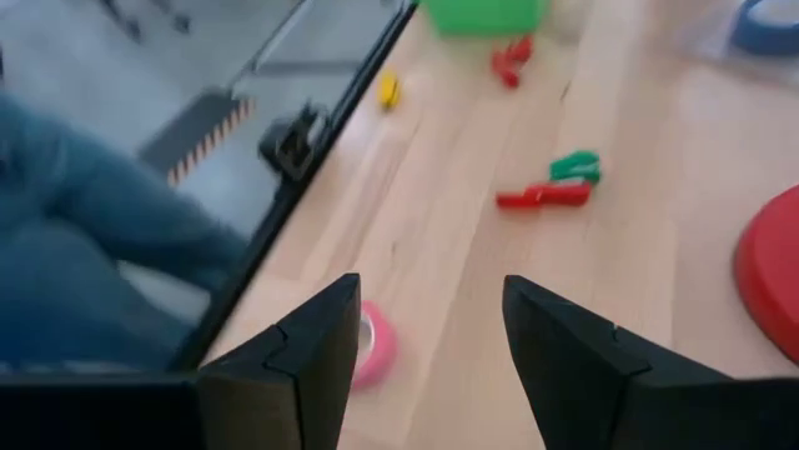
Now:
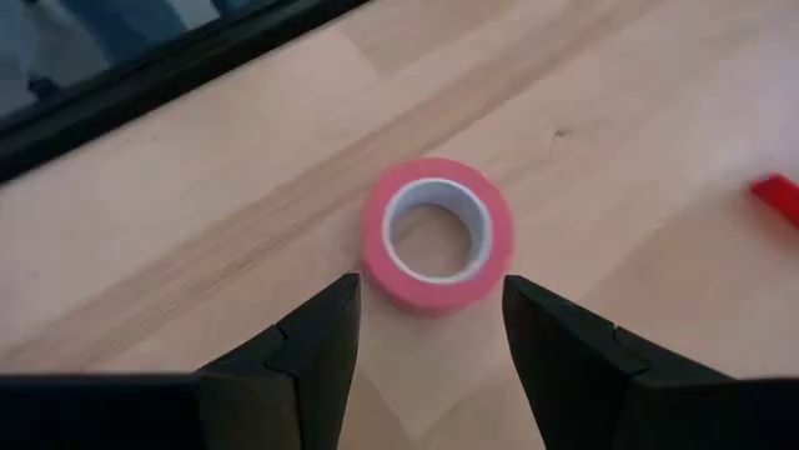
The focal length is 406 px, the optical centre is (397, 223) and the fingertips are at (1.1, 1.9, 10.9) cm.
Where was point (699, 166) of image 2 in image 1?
[471, 208]
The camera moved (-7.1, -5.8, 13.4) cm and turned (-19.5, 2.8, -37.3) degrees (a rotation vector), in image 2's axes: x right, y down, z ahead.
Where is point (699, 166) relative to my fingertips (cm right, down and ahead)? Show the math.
In image 1: (471, 208)
Lens distortion: small
Without the rotation = (471, 208) rotated by (19.5, -2.8, 37.3) degrees = (494, 119)
Parallax in x = 494 - 699 = -205 px
Pixels from centre = 494 - 397 = 97 px
Depth = (focal length * move right - pixels from centre * move ahead) / parallax = (406 * (-7.1) - 97 * 13.4) / (-205) = (-2882.6 - 1299.8) / (-205) = -4182.4 / (-205) = 20.4 cm
Right of the camera: about 15.4 cm
Down from the camera: about -2.9 cm
Offset = (right, down, depth) - fingertips = (15.4, -2.9, 20.4) - (1.1, 1.9, 10.9) = (14.3, -4.8, 9.5) cm
Between the fingers? no
